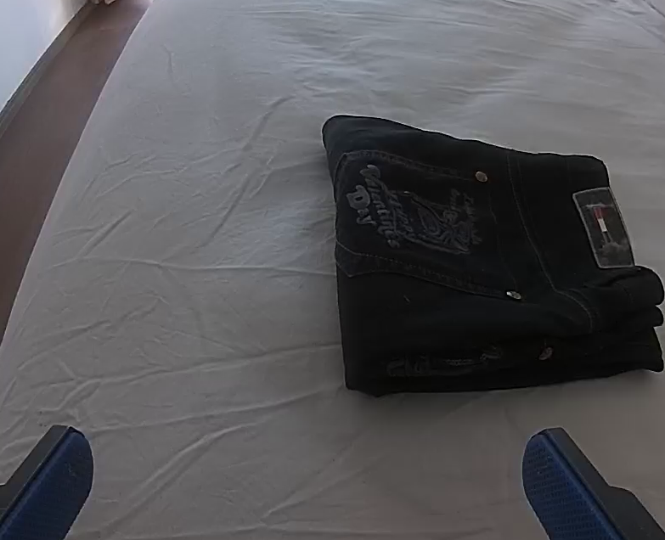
What's the as-the-crow-flies distance from the point at (554, 360) to the point at (56, 8)? In inches, please. Just the number.
84.3
Tell me how far into the scene the black pants located at (485, 254) sits, measured from the camera. In inches, please. Just the number.
13.8
Need depth of the point at (272, 419) from the camera. In inches, please. Just the number.
11.3
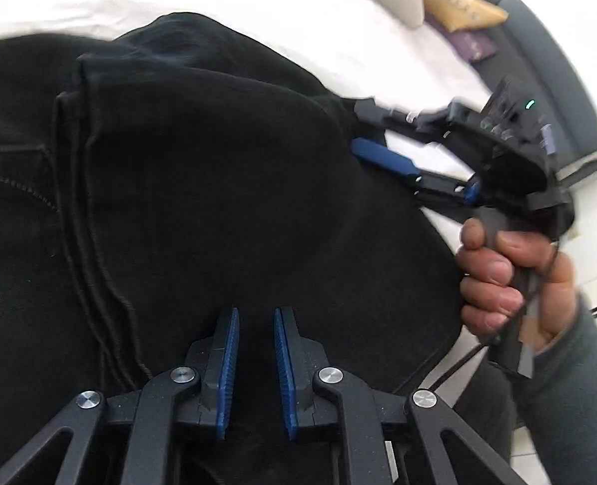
What's the as-the-crow-flies distance from the point at (460, 72) to the point at (422, 81)? In inches, please. Just the number.
24.0
Tell me how far into the scene the point at (422, 81) sits, measured from the camera. In inches, please. Just the number.
28.1
Need depth of the point at (478, 49) from the camera. In inches, please. Just the number.
43.5
